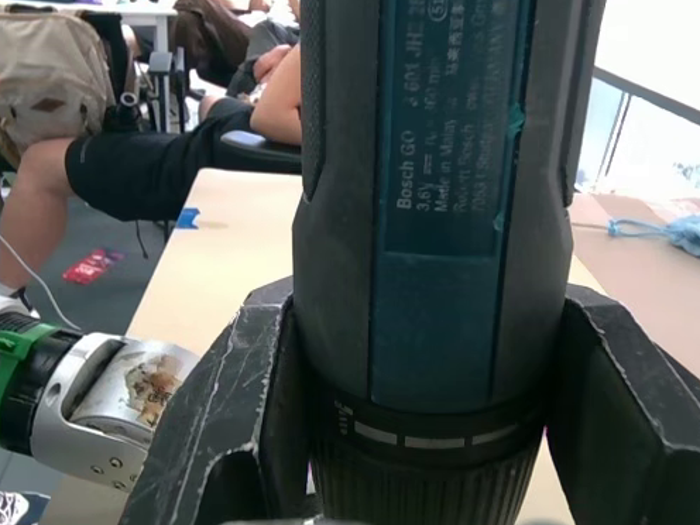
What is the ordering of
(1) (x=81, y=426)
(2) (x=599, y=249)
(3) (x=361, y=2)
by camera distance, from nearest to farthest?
(3) (x=361, y=2) < (1) (x=81, y=426) < (2) (x=599, y=249)

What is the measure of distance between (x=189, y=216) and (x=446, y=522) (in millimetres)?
495

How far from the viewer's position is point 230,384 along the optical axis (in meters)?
0.065

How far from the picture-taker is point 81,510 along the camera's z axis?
0.904ft

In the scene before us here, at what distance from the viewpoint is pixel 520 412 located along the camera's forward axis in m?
0.075

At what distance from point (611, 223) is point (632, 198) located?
0.155 metres

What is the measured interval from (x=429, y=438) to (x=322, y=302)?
0.023 m

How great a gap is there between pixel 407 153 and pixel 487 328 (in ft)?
0.077

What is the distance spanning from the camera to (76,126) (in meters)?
1.260

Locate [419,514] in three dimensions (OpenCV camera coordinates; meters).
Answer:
(0.010, 0.036, 0.081)

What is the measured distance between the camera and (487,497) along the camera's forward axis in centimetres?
8.0

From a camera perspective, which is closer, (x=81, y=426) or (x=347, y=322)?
(x=347, y=322)

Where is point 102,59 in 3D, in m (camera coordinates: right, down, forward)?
(-0.560, -0.458, 1.241)

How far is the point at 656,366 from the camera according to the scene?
0.205ft

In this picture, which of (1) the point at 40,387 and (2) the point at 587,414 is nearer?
(2) the point at 587,414

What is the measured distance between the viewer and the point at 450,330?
0.217 feet

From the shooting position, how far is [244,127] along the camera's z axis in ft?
4.079

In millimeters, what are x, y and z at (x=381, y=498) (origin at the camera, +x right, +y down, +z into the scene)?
(5, 34, 81)

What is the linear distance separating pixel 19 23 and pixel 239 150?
1.720 feet

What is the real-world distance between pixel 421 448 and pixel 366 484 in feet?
0.039

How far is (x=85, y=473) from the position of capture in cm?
24.9

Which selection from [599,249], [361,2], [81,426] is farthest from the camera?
[599,249]

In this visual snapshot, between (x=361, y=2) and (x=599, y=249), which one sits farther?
(x=599, y=249)
